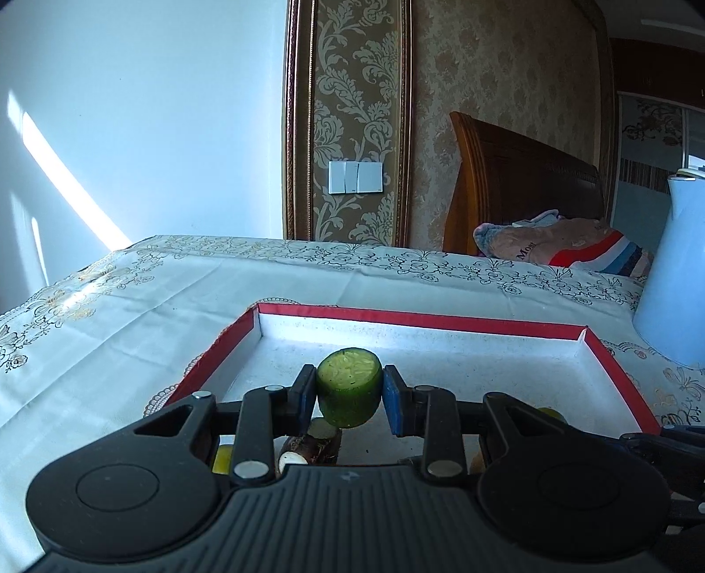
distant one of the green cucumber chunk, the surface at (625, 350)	the surface at (625, 350)
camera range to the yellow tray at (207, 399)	not in this picture
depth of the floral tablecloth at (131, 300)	0.360 m
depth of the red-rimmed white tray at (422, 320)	0.279 m
